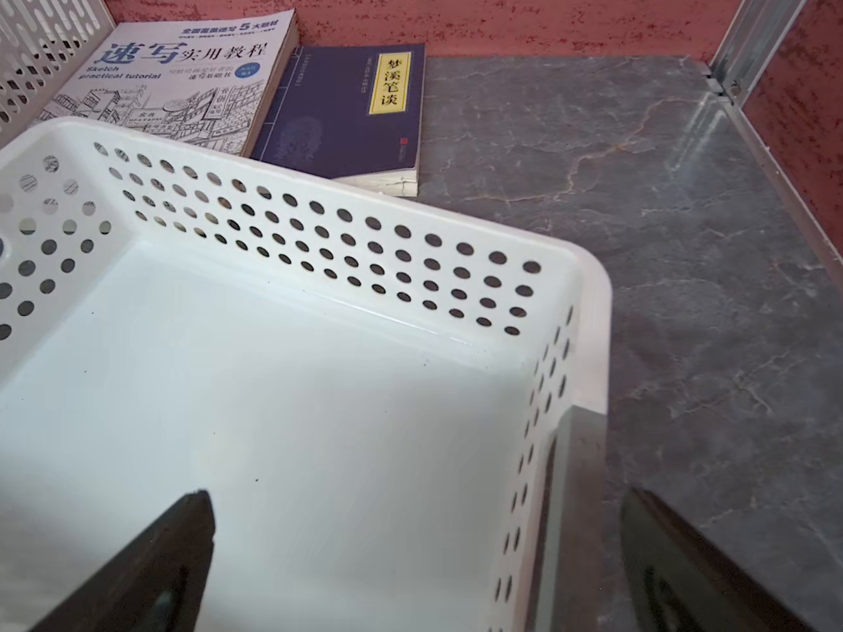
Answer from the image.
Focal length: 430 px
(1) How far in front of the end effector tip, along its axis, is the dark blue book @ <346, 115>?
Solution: About 308 millimeters
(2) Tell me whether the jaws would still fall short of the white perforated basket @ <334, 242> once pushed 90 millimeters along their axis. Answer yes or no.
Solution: Yes
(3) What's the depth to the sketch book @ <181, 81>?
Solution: About 380 millimeters
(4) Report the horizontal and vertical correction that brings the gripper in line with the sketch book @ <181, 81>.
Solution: 204 millimeters left and 58 millimeters up
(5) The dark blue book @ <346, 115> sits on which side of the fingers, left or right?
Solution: Left
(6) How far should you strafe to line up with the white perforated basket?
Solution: 41 millimeters left
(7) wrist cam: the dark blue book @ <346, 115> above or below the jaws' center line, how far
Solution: 37 millimeters up
